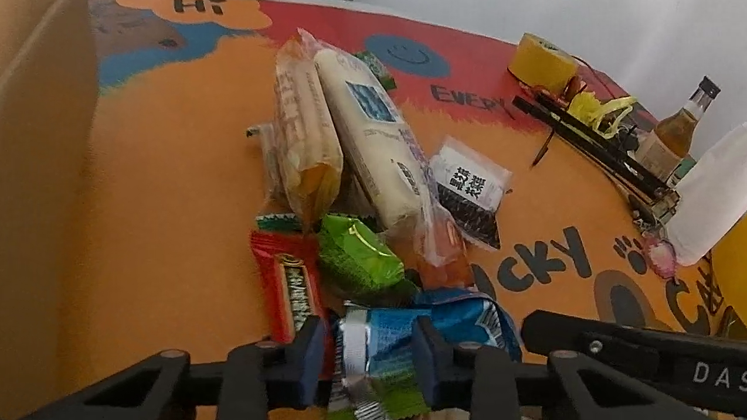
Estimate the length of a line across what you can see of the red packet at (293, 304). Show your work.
Actual span ≈ 2.2 cm
Edge pixels: (268, 308), (320, 300)
Span in pixels = sqrt((320 - 268)^2 + (308 - 300)^2) = 53 px
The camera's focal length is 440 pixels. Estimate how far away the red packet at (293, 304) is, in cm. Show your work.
Depth = focal length * actual span / span in pixels = 440 * 2.2 / 53 = 18.3 cm
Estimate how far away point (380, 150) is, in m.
0.221
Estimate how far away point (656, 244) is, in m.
0.331
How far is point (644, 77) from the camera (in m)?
0.709
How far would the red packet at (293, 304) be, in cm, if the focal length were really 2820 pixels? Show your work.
Depth = focal length * actual span / span in pixels = 2820 * 2.2 / 53 = 117.1 cm
